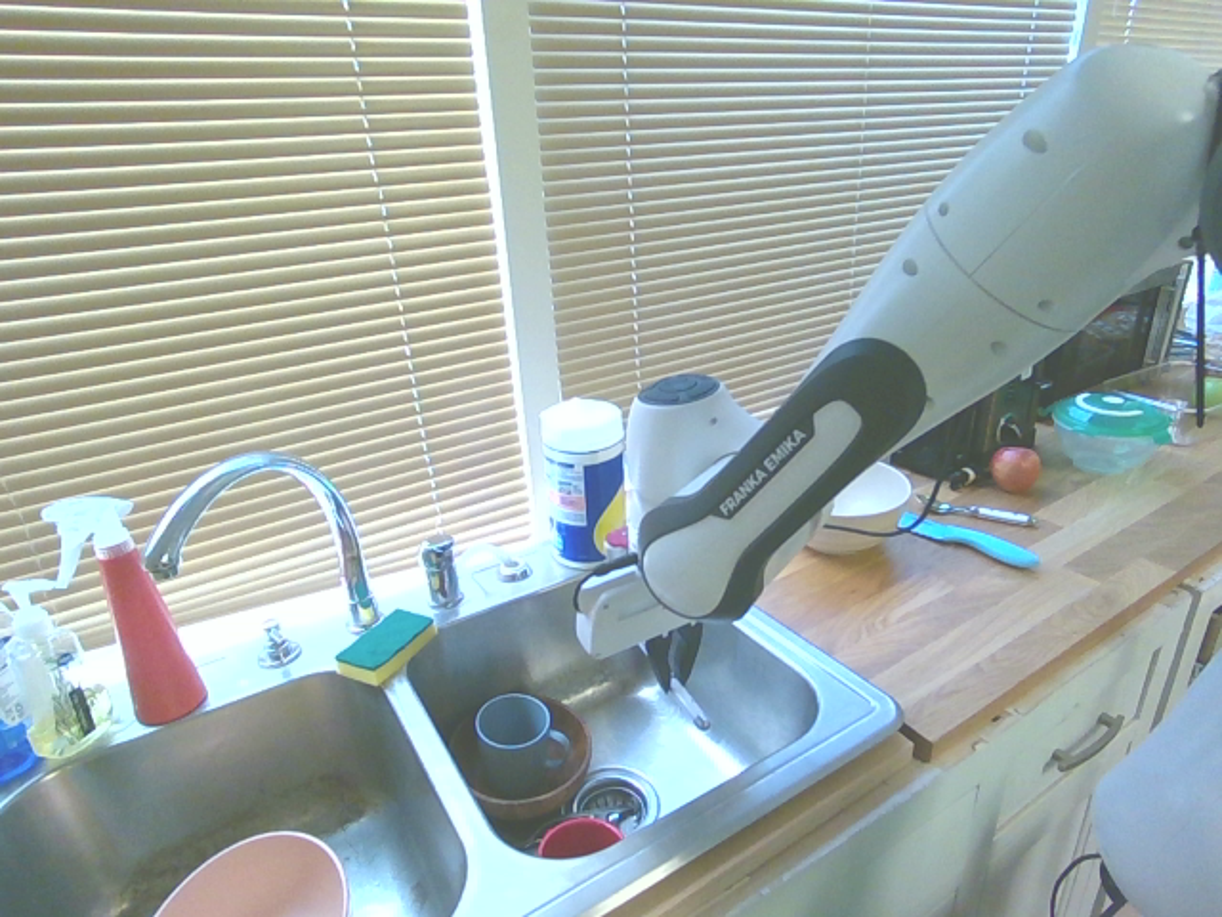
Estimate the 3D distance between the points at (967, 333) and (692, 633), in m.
0.438
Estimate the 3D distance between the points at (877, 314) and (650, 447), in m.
0.228
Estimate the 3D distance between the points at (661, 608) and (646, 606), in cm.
1.7
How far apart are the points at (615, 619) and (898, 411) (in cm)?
35.4
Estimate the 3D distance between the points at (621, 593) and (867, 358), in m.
0.337
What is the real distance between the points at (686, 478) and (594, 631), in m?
0.173
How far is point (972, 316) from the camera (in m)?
0.412
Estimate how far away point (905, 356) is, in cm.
42.0
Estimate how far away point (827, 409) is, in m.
0.445
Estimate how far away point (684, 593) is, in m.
0.535
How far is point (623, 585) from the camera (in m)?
0.682
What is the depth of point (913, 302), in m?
0.425
